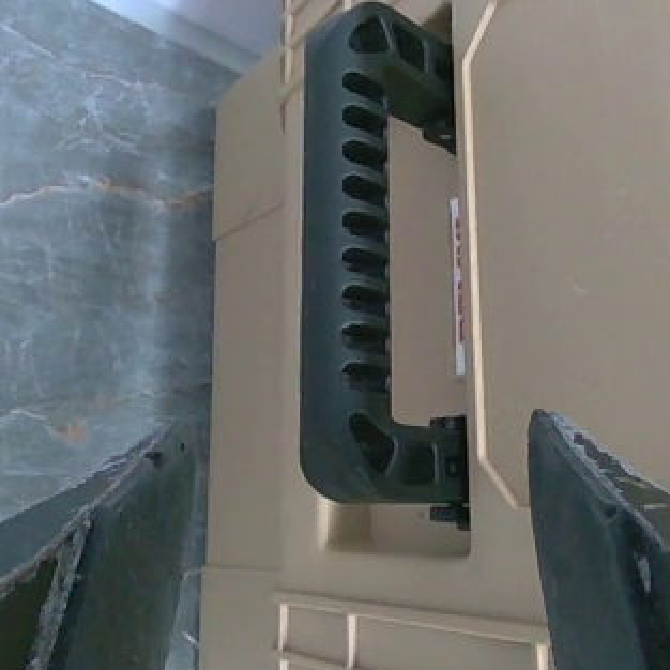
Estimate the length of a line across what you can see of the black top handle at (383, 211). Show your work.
Real span ≈ 13.6 cm
Opposite edges: (383, 5), (383, 501)
Apparent span = 501 - 5 = 496 px
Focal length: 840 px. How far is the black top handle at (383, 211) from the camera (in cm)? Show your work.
Distance = focal length * real span / apparent span = 840 * 13.6 / 496 = 23.0 cm
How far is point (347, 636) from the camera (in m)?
0.262
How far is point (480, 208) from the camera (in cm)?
23.8
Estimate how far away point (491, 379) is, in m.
0.225
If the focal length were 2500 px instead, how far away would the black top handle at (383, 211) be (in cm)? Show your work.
Distance = focal length * real span / apparent span = 2500 * 13.6 / 496 = 68.5 cm
